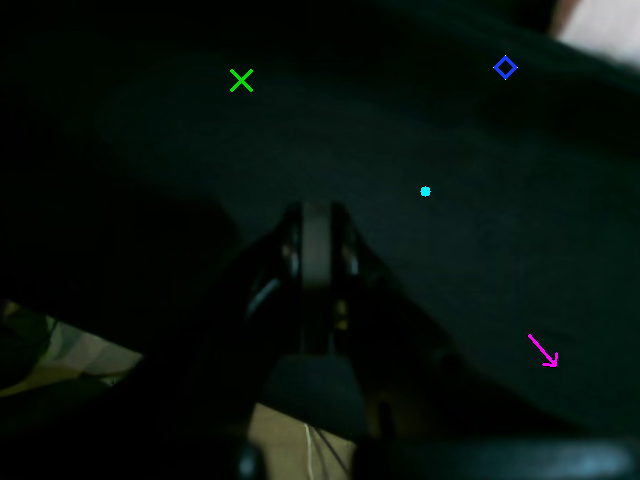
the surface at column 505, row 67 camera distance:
146 millimetres
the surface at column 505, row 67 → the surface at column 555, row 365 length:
122 millimetres
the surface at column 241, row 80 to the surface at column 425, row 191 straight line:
93 millimetres
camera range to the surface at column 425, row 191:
153 millimetres
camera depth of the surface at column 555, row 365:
147 millimetres
